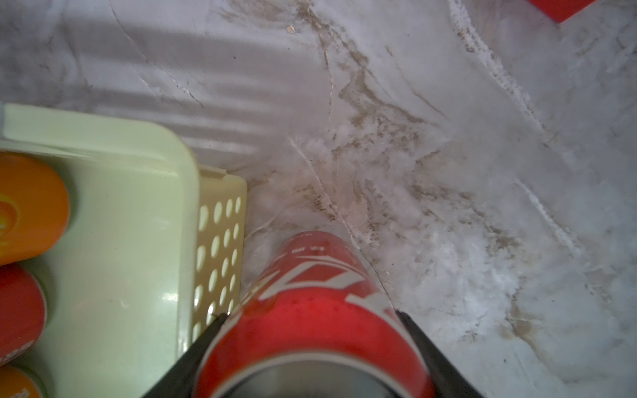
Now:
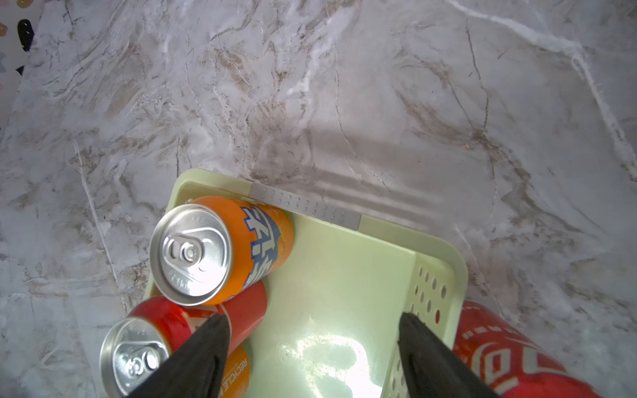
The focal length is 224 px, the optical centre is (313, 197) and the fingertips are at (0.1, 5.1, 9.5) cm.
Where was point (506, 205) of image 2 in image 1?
[345, 102]
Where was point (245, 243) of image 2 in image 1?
out of view
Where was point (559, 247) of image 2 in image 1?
[404, 144]
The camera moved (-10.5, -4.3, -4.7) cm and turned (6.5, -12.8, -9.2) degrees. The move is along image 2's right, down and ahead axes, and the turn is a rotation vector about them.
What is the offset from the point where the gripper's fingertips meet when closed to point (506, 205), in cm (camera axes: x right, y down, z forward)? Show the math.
In image 1: (345, 102)
Lens distortion: small
With the camera's turn undone = (345, 102) rotated by (-6.5, 12.8, 9.2) degrees = (410, 136)
Parallax in x = 410 − 506 = -96 px
Pixels from centre = 410 − 313 = 97 px
Depth = (focal length × move right − pixels from centre × move ahead) / parallax = (224 × (-10.5) − 97 × (-4.7)) / (-96) = (-2352 − (-455.9)) / (-96) = -1896.1 / (-96) = 19.8 cm
Right of the camera = (x − centre x) × depth / focal length = (506 − 313) × 19.8 / 224 = 17.1 cm
Down from the camera = (y − centre y) × depth / focal length = (205 − 197) × 19.8 / 224 = 0.7 cm
From the fingertips = (right, down, depth) − fingertips = (17.1, 0.7, 19.8) − (0.1, 5.1, 9.5) = (17.0, -4.4, 10.3) cm
Would closing now pinch that exact spot? no
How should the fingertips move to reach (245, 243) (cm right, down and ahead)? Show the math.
In image 1: out of view, so can't triangulate
Estimated depth ≈ 13.3 cm
Right of the camera ≈ -4.1 cm
Down from the camera ≈ 2.5 cm
From the fingertips = (right, down, depth) − fingertips = (-4.1, 2.5, 13.3) − (0.1, 5.1, 9.5) = (-4.2, -2.6, 3.8) cm
Would closing now pinch that exact spot? no
